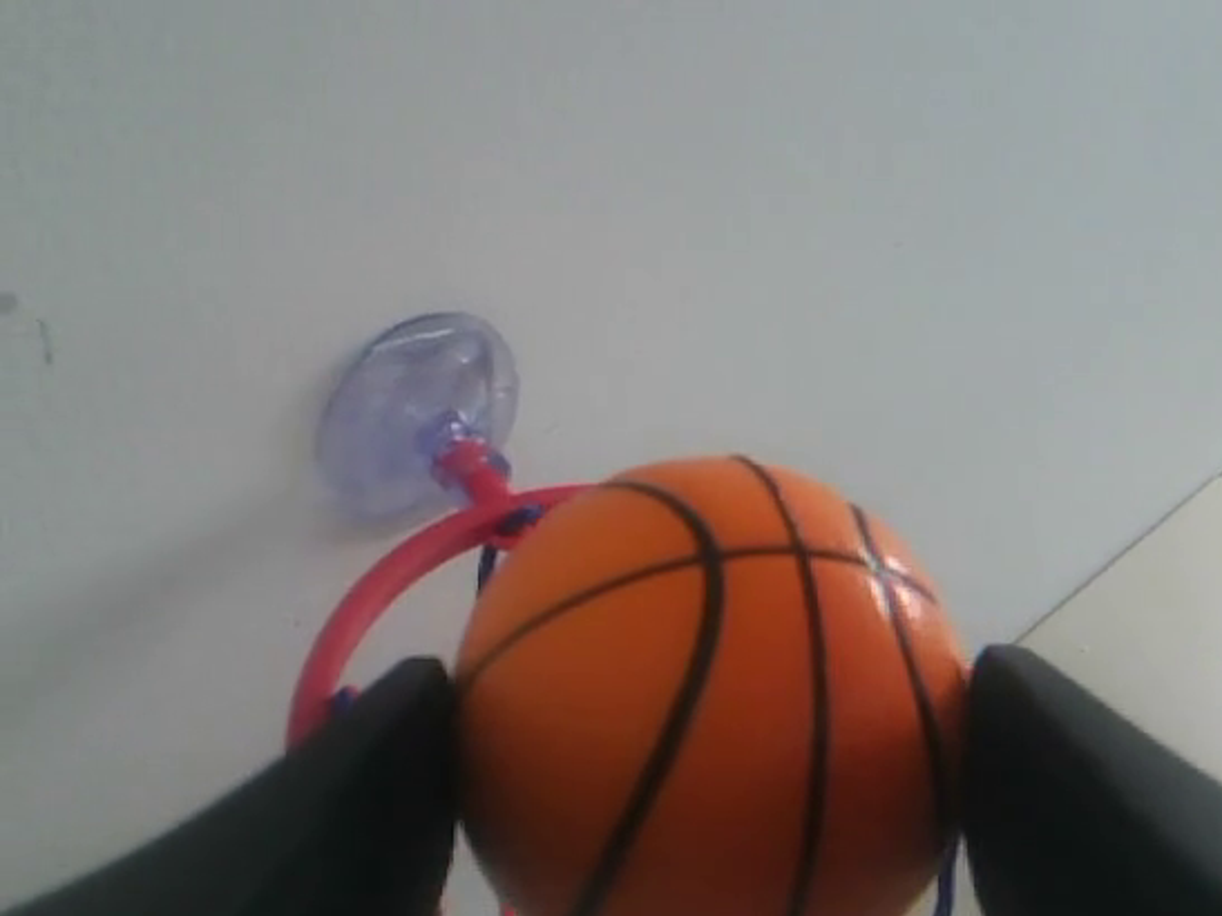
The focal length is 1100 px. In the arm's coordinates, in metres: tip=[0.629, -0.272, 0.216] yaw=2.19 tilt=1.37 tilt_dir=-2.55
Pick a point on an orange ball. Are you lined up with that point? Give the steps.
Orange ball: pixel (711, 727)
Going straight down, the gripper lands at: (726, 779)
Error right in the picture ≈ -0.005 m
Error up in the picture ≈ -0.010 m (as if seen from straight overhead; perspective puts the point's pixel above the landing spot)
Picture right, in the arm's axes = (cos(yaw), sin(yaw)) = (cos(2.19), sin(2.19)) = (-0.580, 0.814)
Picture up, in the arm's axes = (-sin(yaw), cos(yaw)) = (-0.814, -0.580)
Move = error right × picture right + error up × picture up = -0.005 × (-0.580, 0.814) + (-0.010) × (-0.814, -0.580) = (0.011, 0.002) m
New position = tip + move = (0.629, -0.272) + (0.011, 0.002) = (0.640, -0.270) m
Distance to move = √(0.011² + 0.002²) = 0.011 m
Lined up (within 0.02 m)? 0.011 < 0.02, so yes
